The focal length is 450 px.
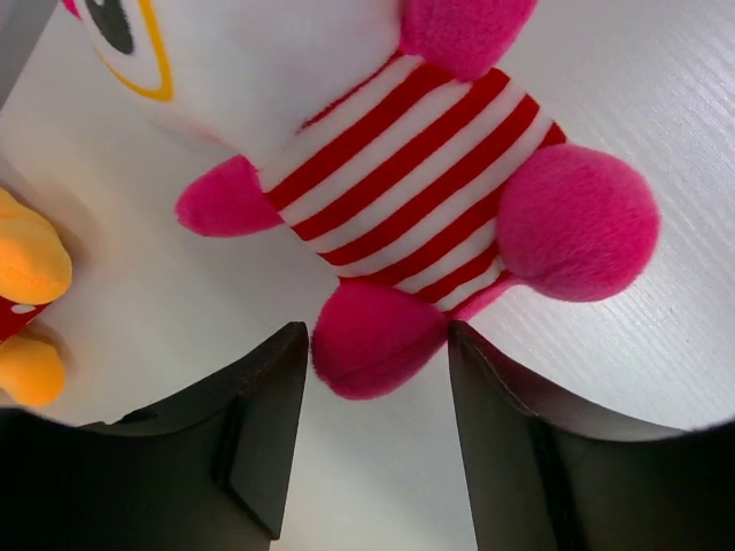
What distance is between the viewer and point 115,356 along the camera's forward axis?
0.229 metres

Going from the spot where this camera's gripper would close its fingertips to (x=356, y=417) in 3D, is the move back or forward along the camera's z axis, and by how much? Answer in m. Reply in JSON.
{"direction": "forward", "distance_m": 0.060}

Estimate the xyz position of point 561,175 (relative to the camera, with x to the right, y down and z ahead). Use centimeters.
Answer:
(4.4, -2.4, 10.4)

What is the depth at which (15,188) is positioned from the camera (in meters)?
0.214

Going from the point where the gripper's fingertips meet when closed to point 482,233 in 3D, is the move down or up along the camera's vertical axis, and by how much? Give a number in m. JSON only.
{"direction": "up", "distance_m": 0.030}

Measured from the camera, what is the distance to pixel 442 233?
117 mm

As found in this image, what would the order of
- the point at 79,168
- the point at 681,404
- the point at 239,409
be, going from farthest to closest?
the point at 79,168 > the point at 681,404 > the point at 239,409

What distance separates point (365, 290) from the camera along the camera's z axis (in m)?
0.132

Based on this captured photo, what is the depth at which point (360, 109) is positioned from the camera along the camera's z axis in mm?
106

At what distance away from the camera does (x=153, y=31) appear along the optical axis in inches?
3.85

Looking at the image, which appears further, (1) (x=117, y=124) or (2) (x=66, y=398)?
(2) (x=66, y=398)

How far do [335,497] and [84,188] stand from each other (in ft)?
0.629

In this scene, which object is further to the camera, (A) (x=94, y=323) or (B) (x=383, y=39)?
(A) (x=94, y=323)

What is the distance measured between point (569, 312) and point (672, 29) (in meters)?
0.102

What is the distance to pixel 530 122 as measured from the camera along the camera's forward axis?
107 mm

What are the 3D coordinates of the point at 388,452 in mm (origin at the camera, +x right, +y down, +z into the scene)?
(7, 83, 211)

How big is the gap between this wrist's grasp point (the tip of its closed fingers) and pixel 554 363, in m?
0.082

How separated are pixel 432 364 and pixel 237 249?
0.099m

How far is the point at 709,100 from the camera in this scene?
0.485 ft

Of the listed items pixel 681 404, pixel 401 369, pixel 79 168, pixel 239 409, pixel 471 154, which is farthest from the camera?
pixel 79 168

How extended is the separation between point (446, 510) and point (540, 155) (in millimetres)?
176

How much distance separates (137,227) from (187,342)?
0.194 feet

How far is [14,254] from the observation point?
179mm

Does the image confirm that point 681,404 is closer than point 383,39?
No

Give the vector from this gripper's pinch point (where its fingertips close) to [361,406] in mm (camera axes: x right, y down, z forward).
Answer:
(-7, 41, 58)

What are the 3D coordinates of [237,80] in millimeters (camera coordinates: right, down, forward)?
(-31, -44, 100)
